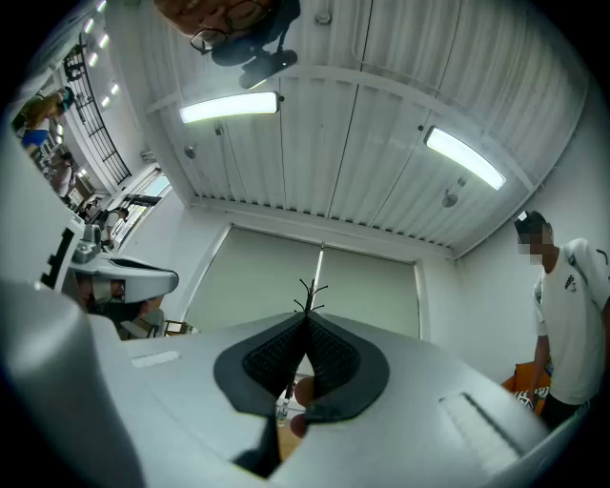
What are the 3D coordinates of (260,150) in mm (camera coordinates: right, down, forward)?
(-617, -1171, 1600)

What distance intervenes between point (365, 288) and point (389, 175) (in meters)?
1.611

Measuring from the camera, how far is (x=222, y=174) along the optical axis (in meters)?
2.026

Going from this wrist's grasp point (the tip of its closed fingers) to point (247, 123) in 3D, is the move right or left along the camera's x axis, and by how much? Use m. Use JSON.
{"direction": "left", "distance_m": 0.711}

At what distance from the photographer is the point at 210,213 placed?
2472 millimetres

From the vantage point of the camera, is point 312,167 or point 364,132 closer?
point 364,132

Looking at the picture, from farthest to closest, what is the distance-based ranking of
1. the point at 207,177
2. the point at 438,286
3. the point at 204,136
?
the point at 207,177 → the point at 438,286 → the point at 204,136

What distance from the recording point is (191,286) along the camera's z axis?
176.7 cm

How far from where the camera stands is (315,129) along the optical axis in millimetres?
1287

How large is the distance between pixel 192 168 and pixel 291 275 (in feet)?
8.417

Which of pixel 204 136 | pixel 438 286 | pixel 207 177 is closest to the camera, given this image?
pixel 204 136

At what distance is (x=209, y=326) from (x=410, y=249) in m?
3.369

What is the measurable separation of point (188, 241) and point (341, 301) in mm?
2719

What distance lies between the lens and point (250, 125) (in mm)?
1333

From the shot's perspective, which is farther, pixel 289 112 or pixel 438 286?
pixel 438 286

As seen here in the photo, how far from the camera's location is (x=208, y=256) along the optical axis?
2069 mm

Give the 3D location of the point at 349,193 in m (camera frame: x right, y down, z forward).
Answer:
(0.552, -0.675, 1.885)

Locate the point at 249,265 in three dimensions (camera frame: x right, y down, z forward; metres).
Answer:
(-0.948, 0.371, 2.165)

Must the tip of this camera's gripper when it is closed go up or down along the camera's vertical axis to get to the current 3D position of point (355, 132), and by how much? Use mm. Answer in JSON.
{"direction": "up", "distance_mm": 1176}

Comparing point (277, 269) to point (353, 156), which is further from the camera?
point (277, 269)

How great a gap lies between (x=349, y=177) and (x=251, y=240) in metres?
1.869

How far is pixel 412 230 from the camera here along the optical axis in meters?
2.149

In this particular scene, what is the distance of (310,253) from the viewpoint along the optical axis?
92.87 inches

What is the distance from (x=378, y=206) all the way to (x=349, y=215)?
0.489 meters

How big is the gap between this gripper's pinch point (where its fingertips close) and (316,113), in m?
1.691

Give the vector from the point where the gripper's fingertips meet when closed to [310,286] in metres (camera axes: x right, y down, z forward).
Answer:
(0.023, 0.595, 1.938)

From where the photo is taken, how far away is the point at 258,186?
6.953 ft
